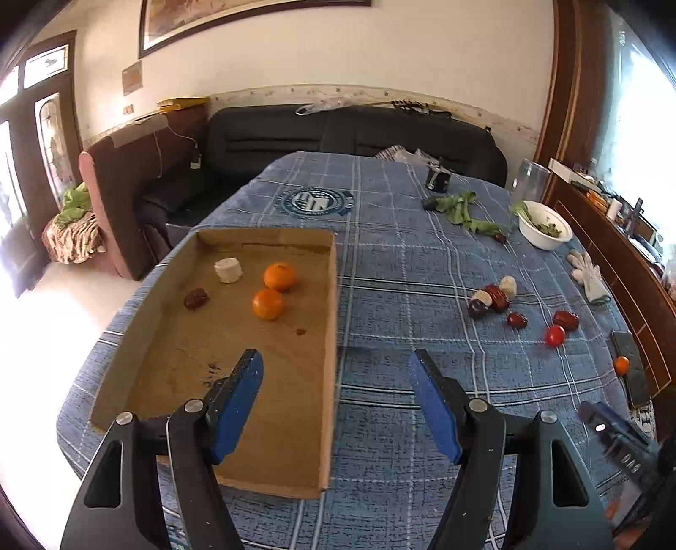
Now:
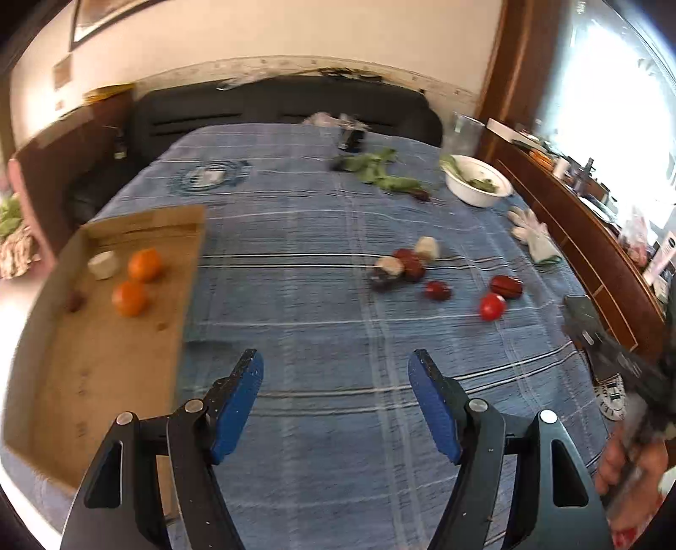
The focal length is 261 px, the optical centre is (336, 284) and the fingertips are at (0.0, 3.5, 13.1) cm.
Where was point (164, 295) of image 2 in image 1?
[299, 305]
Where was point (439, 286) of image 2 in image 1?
[517, 317]
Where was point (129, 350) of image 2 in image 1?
[268, 349]
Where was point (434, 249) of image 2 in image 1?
[514, 287]
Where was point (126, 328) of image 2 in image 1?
[262, 329]
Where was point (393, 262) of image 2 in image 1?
[485, 295]
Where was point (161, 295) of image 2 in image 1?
[295, 305]
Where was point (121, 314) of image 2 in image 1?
[257, 317]
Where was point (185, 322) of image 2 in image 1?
[335, 332]
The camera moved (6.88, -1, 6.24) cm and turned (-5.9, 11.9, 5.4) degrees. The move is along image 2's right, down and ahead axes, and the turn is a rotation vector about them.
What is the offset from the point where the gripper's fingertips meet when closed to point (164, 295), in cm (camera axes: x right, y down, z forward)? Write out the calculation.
Same point in image 1: (299, 305)
Lens distortion: too large to triangulate
Depth by eye: about 21.5 cm
Right of the camera: about -16.8 cm
Down from the camera: about 1.1 cm
Offset = (right, down, depth) - fingertips = (-16.8, 1.1, 21.5) - (0.0, 3.5, 13.1) = (-16.8, -2.4, 8.4) cm
Between the fingers? no
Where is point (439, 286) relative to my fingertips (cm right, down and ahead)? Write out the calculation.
Same point in image 1: (517, 317)
Lens distortion: too large to triangulate
Depth by eye: about 26.2 cm
Right of the camera: about 11.0 cm
Down from the camera: about 0.2 cm
Offset = (right, down, depth) - fingertips = (11.0, 0.2, 26.2) - (0.0, 3.5, 13.1) = (11.0, -3.3, 13.1) cm
Between the fingers? no
